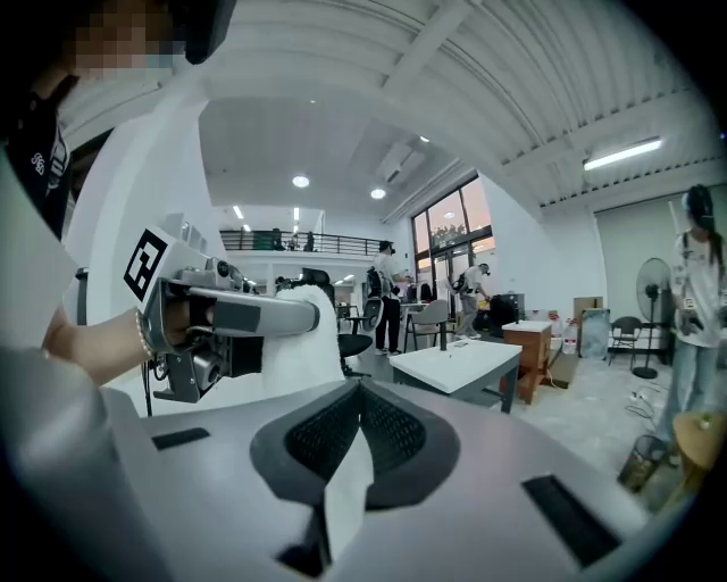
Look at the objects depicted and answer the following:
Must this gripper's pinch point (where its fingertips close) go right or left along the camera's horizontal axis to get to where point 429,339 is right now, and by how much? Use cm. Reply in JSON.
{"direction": "right", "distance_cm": 100.6}

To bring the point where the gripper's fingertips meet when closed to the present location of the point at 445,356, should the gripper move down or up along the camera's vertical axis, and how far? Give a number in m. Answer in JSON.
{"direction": "down", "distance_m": 0.272}

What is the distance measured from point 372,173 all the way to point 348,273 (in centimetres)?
383.6

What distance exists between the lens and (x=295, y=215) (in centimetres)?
591.4

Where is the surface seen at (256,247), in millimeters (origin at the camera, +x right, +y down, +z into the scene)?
(-3733, -1710, 5348)

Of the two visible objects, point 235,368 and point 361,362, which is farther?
point 361,362

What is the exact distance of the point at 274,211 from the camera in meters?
5.526

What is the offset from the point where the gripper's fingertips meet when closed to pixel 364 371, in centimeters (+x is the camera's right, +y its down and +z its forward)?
(2.3, 79.5, 173.8)

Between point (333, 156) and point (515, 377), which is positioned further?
point (333, 156)

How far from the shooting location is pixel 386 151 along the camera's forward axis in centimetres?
447.0

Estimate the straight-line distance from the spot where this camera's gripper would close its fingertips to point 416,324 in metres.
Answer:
1.976

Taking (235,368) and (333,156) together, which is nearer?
(235,368)

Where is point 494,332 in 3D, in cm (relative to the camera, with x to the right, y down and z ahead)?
(270.7, 74.9, 297.6)

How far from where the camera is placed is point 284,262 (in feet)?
18.349

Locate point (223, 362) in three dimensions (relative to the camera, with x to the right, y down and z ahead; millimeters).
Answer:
(-140, 66, 138)

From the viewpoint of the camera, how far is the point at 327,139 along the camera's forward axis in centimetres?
382.1

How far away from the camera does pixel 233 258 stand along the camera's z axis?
477.0 cm

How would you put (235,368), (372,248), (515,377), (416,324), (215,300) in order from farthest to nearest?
(372,248) > (416,324) > (515,377) > (235,368) > (215,300)

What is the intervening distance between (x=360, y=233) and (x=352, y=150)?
3291mm

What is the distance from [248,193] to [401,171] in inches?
208.47

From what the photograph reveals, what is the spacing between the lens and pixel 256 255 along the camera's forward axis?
5.070 meters

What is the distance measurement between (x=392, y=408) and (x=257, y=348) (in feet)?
0.481

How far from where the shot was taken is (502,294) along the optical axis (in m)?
2.812

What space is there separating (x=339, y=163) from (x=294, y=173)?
58.80 inches

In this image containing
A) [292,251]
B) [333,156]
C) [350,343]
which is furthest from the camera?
[292,251]

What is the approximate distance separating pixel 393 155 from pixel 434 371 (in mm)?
5841

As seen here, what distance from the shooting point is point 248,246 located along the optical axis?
205.80 inches
